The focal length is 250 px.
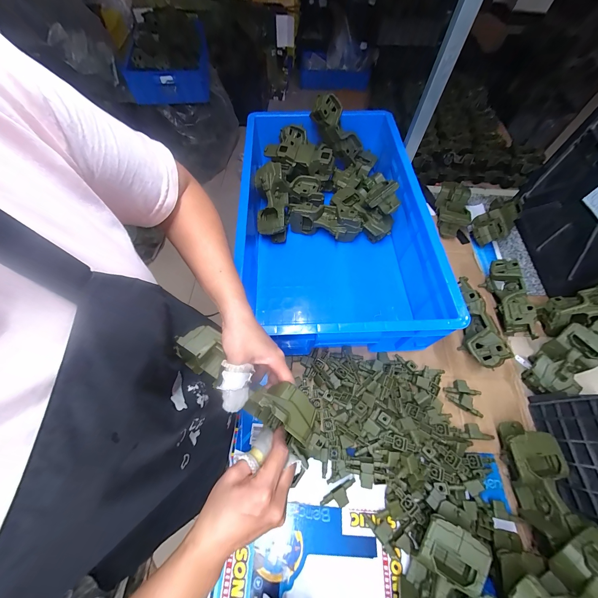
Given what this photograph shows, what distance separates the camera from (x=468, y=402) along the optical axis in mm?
479

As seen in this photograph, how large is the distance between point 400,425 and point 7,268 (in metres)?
0.51

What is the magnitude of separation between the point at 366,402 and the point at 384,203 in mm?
446

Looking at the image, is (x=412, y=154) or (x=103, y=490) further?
(x=412, y=154)

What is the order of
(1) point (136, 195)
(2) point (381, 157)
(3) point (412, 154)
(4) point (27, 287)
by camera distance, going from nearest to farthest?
(4) point (27, 287) → (1) point (136, 195) → (3) point (412, 154) → (2) point (381, 157)

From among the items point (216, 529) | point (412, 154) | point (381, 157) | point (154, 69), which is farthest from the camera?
point (154, 69)

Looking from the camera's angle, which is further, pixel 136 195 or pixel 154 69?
pixel 154 69

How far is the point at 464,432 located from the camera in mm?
465

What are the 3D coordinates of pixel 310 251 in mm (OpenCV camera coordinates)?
(32, -129, 689)

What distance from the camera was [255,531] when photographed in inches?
8.80

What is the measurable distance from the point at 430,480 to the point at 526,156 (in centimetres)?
182.2

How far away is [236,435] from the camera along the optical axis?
458 mm

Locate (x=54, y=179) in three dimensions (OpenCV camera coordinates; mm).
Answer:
(-170, -83, 176)

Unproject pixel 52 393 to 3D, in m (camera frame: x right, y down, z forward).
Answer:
(-0.147, 0.057, 0.151)

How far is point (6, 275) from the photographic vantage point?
0.471 ft

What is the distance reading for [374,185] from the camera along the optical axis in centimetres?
65.0

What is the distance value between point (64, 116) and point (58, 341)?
6.47 inches

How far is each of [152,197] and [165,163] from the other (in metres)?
0.04

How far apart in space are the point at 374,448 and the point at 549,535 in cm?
25.2

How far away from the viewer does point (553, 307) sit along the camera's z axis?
540 mm

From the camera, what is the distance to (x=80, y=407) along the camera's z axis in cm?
16.0

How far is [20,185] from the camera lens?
6.13 inches

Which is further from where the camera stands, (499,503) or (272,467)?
(499,503)
